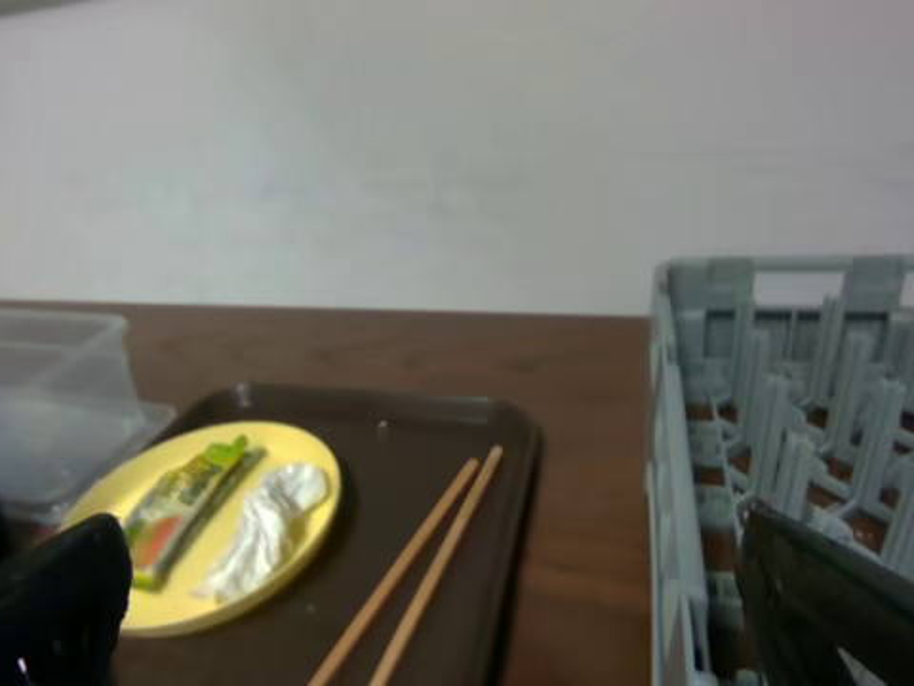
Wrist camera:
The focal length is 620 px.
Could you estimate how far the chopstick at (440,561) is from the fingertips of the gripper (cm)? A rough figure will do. roughly 28 centimeters
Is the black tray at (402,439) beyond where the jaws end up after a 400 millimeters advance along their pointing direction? No.
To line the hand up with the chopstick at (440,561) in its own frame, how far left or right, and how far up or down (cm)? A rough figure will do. In the end effector's frame, pointing the fingers straight at the chopstick at (440,561) calls for a shift of 1 centimeter right and 19 centimeters down.
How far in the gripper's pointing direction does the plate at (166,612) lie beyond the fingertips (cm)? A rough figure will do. About 18 centimeters along the axis.
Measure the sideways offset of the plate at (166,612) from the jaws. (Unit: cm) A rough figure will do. Estimate: 15 centimeters left.
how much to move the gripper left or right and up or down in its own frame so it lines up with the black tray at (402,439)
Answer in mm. The gripper should go 16 millimeters left and 193 millimeters down.
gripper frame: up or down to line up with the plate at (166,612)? In the gripper's frame, the vertical direction toward the plate at (166,612) is down.
